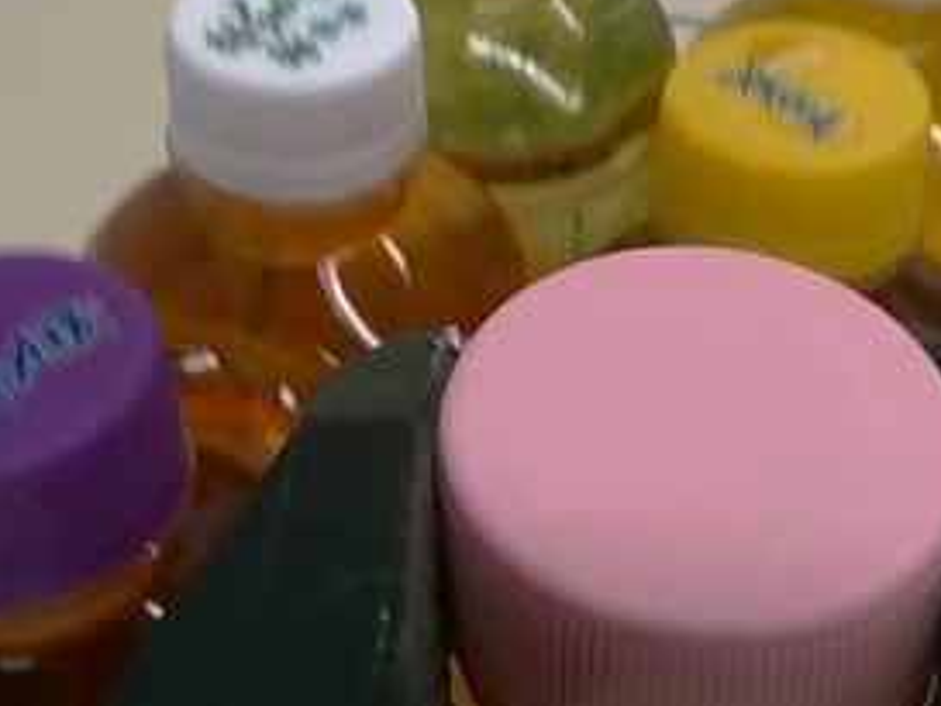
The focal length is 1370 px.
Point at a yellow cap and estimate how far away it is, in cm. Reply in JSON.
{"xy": [794, 122], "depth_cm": 14.4}
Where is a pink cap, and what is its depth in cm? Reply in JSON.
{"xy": [701, 456], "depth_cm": 7.8}
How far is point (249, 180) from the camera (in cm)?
15.2
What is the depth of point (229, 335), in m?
0.165
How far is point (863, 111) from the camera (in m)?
0.146
